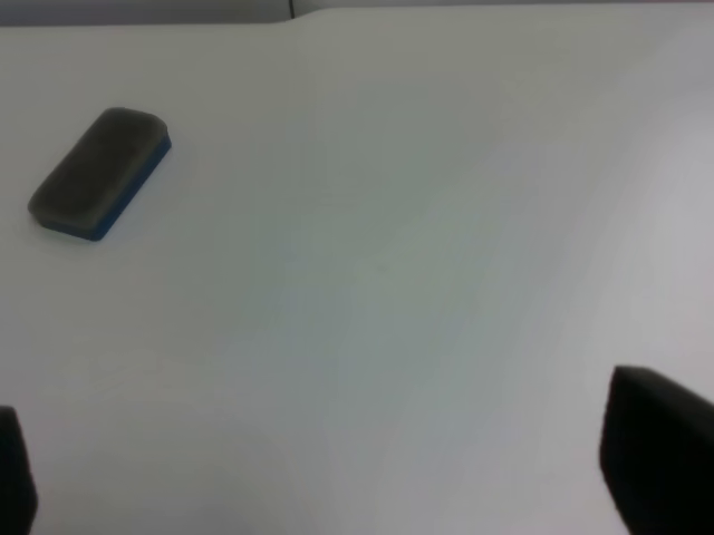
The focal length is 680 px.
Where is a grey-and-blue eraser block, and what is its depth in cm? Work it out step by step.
Location: (97, 178)
Edges: (56, 230), (149, 114)
Apparent size = √((149 − 56)² + (230 − 114)²) = 149 px
True size ≈ 11.1 cm
Depth = focal length × true size / apparent size = 680 × 11.1 / 149 = 50.7 cm
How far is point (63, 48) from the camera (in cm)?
59.5
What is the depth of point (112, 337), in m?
0.429
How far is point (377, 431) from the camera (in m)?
0.387
